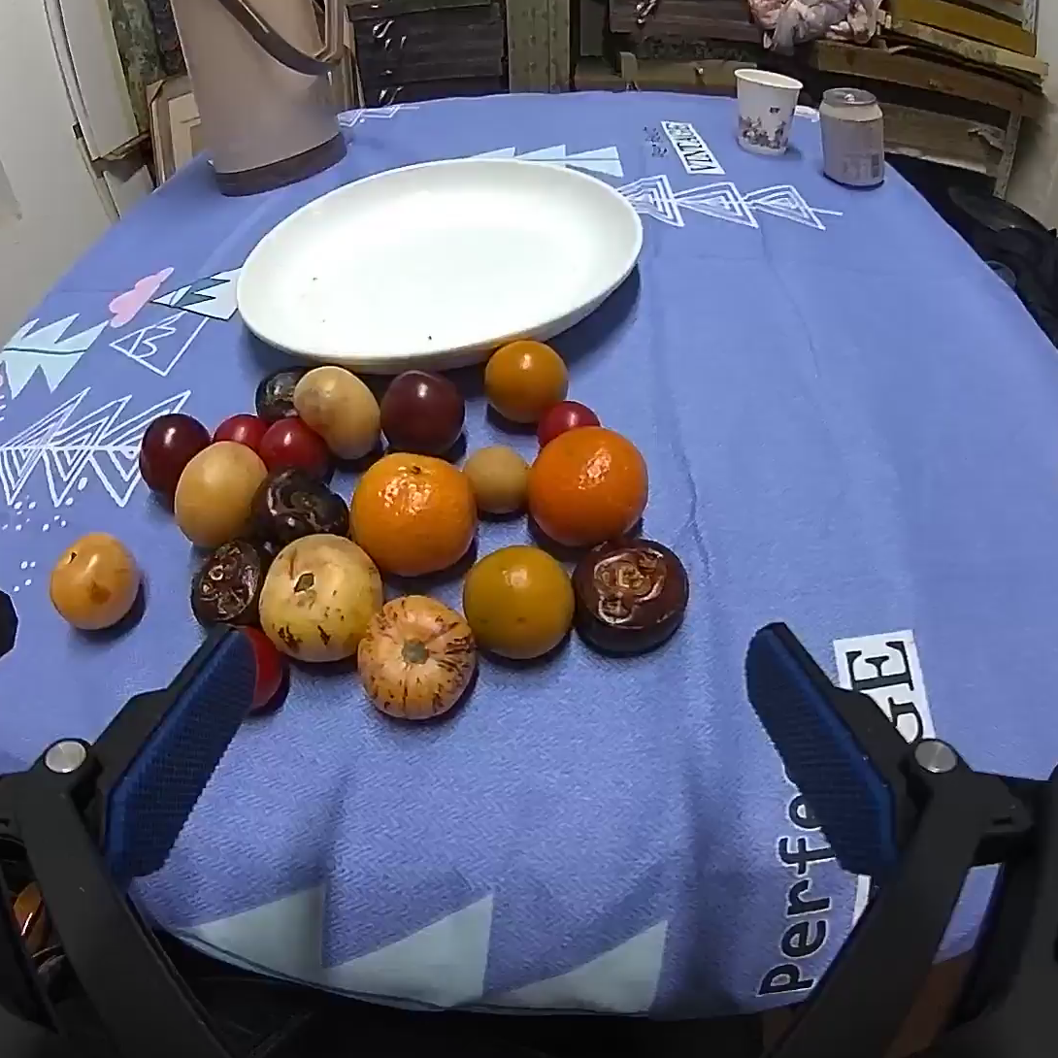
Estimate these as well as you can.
Question: If the tan fruit @ (419,646) should be pushed away from the paper cup, do the fingers go on its right or left side in the camera image?
Answer: right

Question: If the camera were level and pointing due south, would the paper cup be toward the west or east?
Answer: west

